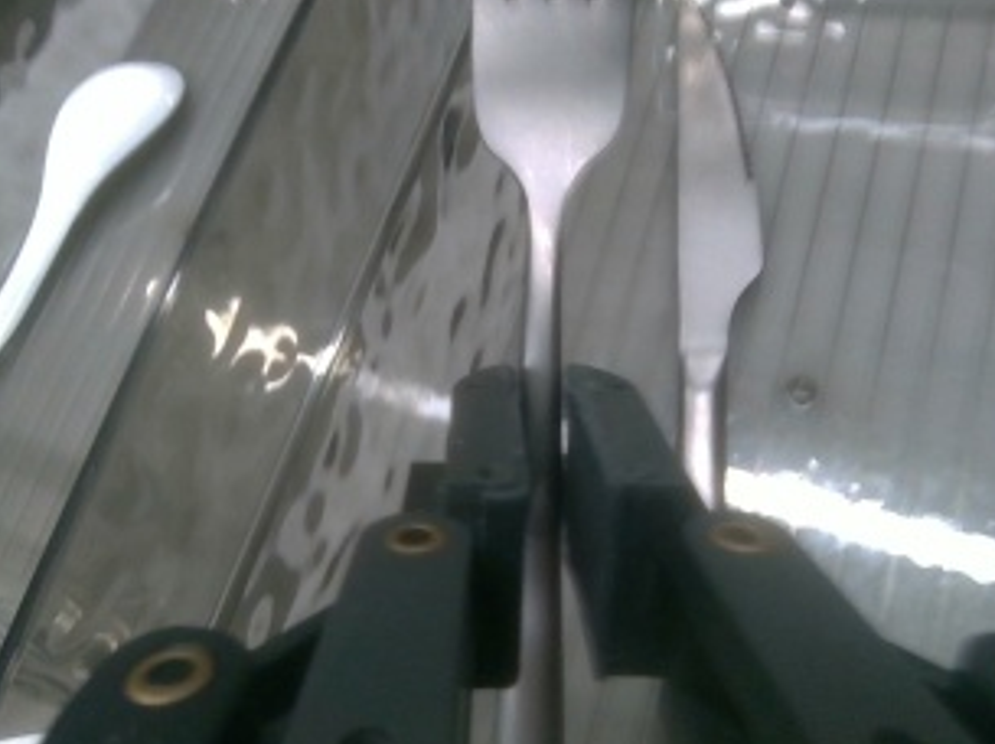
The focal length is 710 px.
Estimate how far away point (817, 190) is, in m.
0.185
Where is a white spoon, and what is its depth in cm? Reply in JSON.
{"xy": [119, 106], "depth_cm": 24.0}
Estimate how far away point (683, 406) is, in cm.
17.4
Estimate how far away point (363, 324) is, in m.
0.196
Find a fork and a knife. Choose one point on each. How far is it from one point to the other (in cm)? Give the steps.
Fork: pixel (549, 27), depth ≈ 11.9 cm
Knife: pixel (719, 203), depth ≈ 18.8 cm
Gap across the image ≈ 5.4 cm
Depth gap = 18.8 - 11.9 = 6.9 cm
Straight-line distance = √(gap across the image² + depth gap²) = √(5.4² + 6.9²) = 8.8 cm
